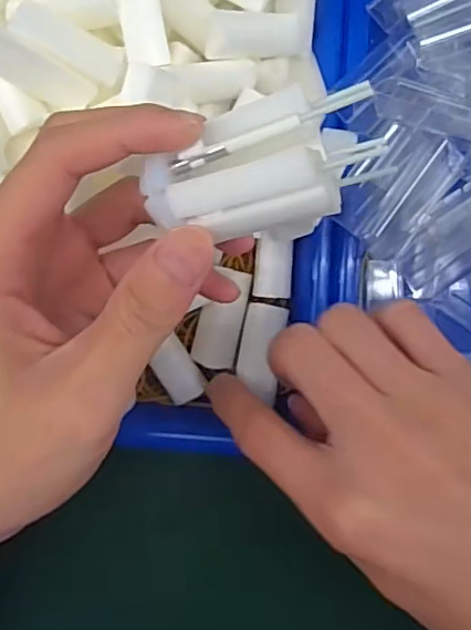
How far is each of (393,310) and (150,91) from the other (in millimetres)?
125

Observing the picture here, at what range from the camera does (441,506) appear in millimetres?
210

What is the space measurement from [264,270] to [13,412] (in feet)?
0.456

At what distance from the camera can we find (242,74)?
260mm

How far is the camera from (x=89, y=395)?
0.601 ft

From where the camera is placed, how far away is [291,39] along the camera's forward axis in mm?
268

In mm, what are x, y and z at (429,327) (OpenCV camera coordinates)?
(74, 2, 240)

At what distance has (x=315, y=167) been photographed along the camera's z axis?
169 millimetres

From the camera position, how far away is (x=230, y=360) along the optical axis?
0.985ft

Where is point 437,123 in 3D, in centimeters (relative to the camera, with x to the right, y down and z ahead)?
(9.4, -9.1, 27.9)

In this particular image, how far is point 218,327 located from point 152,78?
0.393ft

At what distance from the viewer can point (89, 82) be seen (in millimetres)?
242

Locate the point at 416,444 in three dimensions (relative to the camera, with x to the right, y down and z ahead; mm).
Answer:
(59, 39, 212)

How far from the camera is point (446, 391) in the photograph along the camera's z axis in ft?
0.741

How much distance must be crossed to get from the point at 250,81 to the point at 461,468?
17.2cm

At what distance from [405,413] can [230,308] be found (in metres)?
0.106

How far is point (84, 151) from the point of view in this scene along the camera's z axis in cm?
17.4
